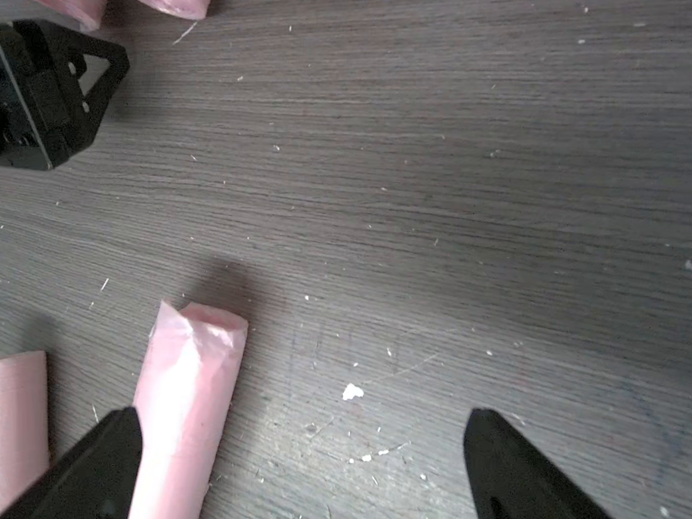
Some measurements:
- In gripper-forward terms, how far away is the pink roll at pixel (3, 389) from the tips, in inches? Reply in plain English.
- Along the tool axis, the pink roll at pixel (3, 389) sits beyond the tool tip by 4.5 in.
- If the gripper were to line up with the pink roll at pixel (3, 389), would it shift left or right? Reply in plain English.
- To center on the pink roll at pixel (3, 389), the arm must translate left.
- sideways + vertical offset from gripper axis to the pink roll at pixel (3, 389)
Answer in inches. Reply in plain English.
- The in-plane displacement from the gripper axis to the pink roll at pixel (3, 389) amounts to 7.8 in left and 5.0 in down.
